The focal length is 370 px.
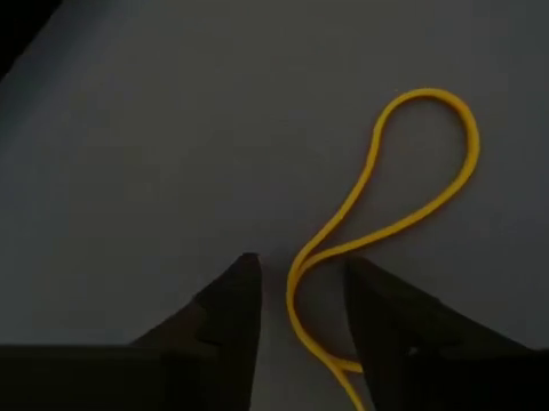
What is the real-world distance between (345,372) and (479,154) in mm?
73

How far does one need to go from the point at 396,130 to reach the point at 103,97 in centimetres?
8.8

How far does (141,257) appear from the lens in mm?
113

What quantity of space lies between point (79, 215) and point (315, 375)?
0.087 m

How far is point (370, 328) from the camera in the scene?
3.36 inches

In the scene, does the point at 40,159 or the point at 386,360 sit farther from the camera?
the point at 40,159

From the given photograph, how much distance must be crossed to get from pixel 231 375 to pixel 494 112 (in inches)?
3.79

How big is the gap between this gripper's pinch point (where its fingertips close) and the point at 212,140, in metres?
0.048

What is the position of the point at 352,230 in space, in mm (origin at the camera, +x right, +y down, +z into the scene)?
(23, 7, 107)

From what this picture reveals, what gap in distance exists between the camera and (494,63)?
0.102 m

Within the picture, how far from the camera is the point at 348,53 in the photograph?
4.18 inches

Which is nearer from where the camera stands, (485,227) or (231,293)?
(231,293)

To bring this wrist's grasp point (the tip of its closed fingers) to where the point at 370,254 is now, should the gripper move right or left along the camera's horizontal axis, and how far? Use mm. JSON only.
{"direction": "right", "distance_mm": 18}

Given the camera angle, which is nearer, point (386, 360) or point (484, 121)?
point (386, 360)

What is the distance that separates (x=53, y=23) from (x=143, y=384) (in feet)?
0.402

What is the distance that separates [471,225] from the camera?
104 mm

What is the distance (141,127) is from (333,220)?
64 millimetres

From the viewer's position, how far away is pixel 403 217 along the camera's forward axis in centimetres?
10.6

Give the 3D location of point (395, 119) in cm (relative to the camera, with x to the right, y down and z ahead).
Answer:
(3.4, -2.4, 10.5)

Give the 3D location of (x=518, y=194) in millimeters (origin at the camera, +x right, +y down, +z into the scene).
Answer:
(68, -3, 102)

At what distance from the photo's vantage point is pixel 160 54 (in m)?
0.112

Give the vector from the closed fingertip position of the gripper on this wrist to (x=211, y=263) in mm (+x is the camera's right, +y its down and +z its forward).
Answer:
(-29, -3, 2)

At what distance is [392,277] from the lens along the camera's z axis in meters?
0.089

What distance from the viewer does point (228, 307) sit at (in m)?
0.071

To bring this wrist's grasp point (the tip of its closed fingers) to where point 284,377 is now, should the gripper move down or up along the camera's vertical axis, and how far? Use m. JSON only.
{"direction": "down", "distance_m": 0.031}
